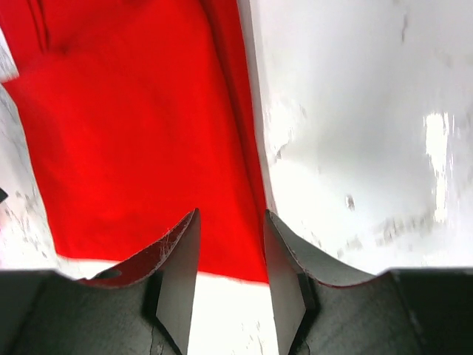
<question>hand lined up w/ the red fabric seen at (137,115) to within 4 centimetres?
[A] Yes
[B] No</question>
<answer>B</answer>
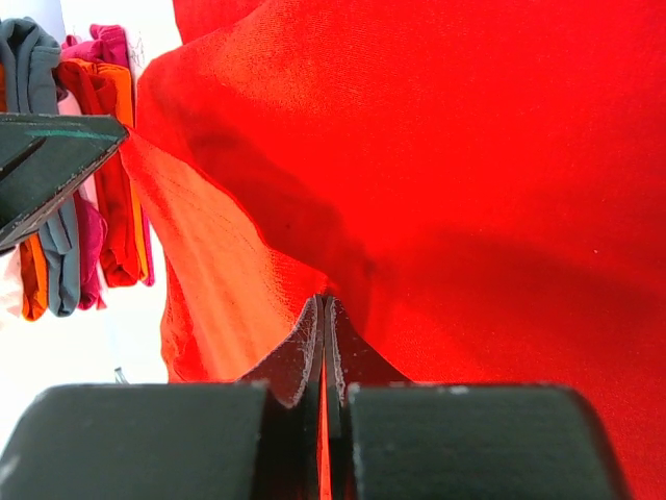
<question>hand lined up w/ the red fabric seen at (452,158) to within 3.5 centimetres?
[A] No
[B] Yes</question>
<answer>A</answer>
